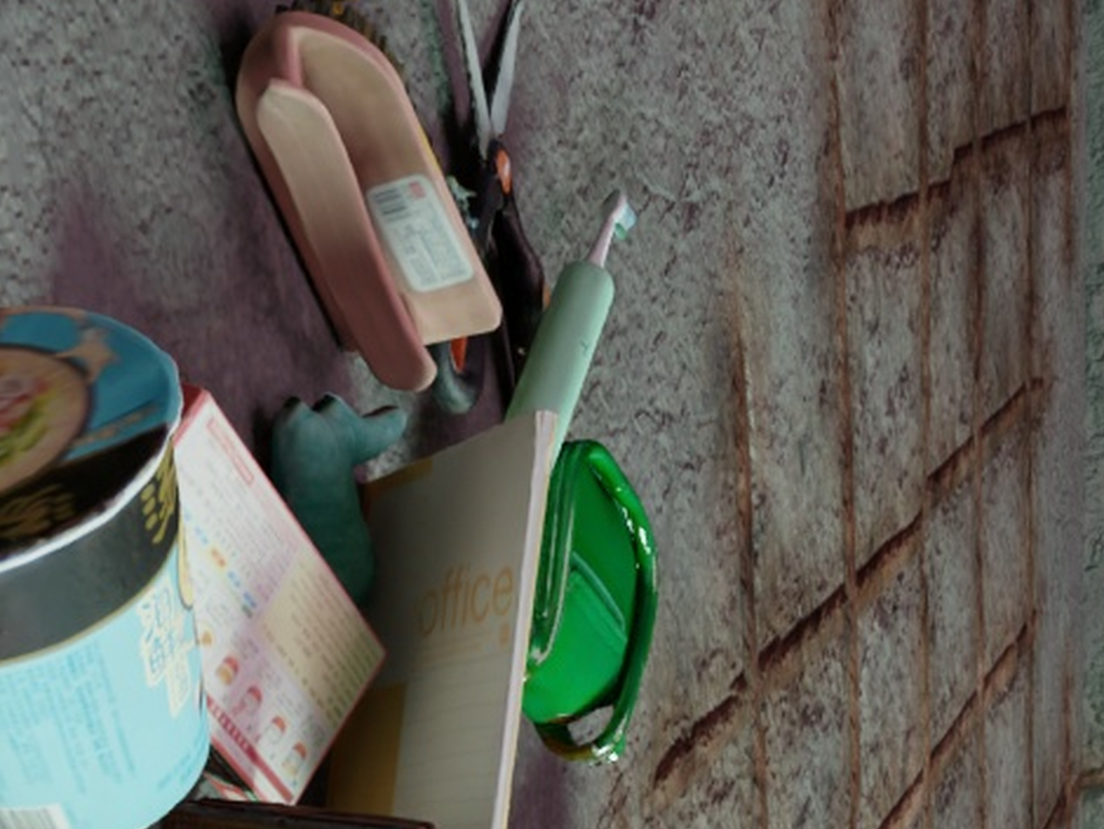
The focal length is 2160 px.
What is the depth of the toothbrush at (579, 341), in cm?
93.4
